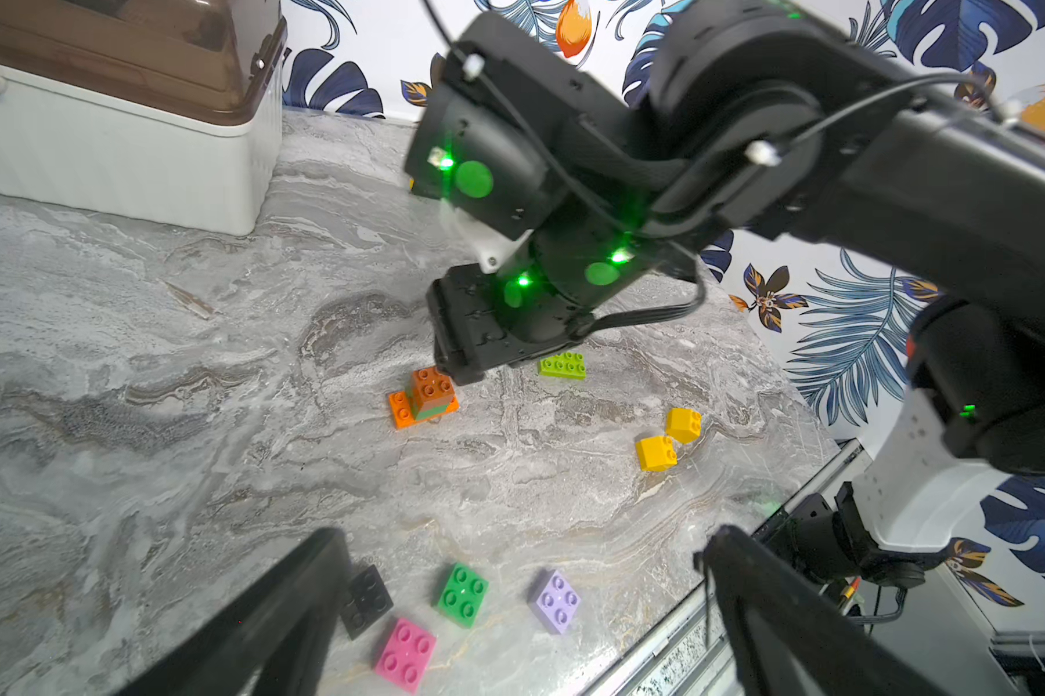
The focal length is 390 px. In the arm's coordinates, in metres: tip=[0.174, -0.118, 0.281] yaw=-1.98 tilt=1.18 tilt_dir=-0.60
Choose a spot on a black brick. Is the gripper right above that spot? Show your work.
Black brick: pixel (367, 600)
Spot straight below the gripper: (378, 621)
Error right in the image: about -0.013 m
Error up in the image: about 0.011 m
Image right, in the arm's axes = (cos(yaw), sin(yaw)) = (cos(-1.98), sin(-1.98)) = (-0.398, -0.917)
Image up, in the arm's axes = (-sin(yaw), cos(yaw)) = (0.917, -0.398)
Move = error right * image right + error up * image up = -0.013 * (-0.398, -0.917) + 0.011 * (0.917, -0.398) = (0.015, 0.008) m
Target = tip + move = (0.174, -0.118) + (0.015, 0.008) = (0.189, -0.110) m
Distance to move = sqrt(0.015^2 + 0.008^2) = 0.017 m
Lined up (within 0.02 m)? 0.017 < 0.02, so yes
